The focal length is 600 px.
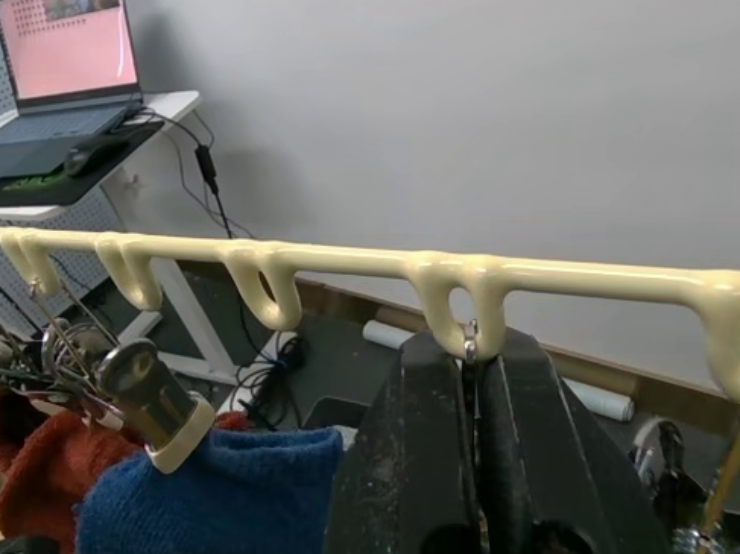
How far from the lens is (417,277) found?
0.281 feet

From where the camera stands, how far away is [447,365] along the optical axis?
81 mm

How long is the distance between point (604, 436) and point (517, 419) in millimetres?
10

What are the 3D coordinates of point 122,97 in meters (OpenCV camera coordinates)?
(-0.454, -0.331, 1.122)

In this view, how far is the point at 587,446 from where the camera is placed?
0.066 m

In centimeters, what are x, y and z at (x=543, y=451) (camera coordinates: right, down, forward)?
(1.9, 1.9, 6.5)

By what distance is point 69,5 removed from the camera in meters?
1.132

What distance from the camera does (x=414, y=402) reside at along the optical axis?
73 mm

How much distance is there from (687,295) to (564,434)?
2.4 cm

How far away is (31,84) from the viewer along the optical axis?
3.969 feet

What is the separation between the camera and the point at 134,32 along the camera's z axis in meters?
1.201

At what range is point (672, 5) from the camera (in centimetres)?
67.5

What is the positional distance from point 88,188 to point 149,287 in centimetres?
88.5

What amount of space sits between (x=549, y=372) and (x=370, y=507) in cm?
3.1

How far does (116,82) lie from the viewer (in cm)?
112.1

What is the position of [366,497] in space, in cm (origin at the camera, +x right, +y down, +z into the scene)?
(0.0, 2.3, 6.2)
